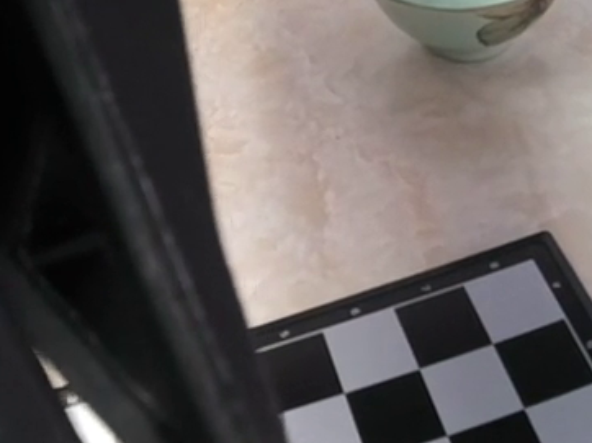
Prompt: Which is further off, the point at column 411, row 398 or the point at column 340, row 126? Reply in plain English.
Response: The point at column 340, row 126 is farther.

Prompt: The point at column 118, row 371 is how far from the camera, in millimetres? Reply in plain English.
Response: About 109 mm.

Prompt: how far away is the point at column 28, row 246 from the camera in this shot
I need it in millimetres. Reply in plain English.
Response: Roughly 114 mm.

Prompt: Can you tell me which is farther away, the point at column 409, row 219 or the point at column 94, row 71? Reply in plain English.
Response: The point at column 409, row 219 is farther.

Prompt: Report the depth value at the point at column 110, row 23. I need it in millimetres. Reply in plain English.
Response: It's about 98 mm away.

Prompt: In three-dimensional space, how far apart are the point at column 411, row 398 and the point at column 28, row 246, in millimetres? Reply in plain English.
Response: Around 237 mm, point to point.

